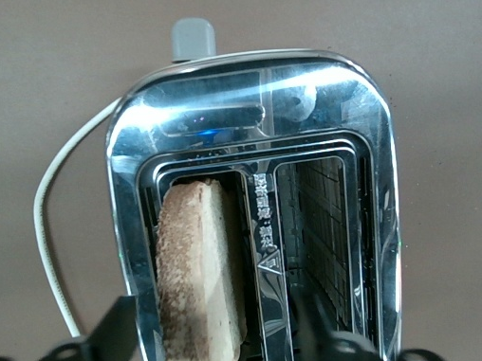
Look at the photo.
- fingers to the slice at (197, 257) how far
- 3.1 cm
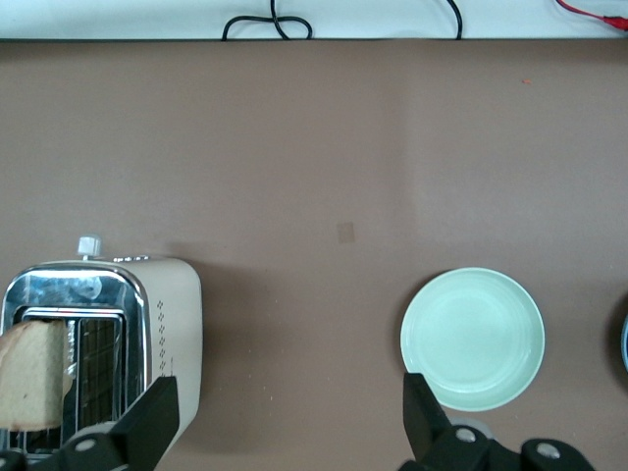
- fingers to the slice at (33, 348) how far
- 33.3 cm
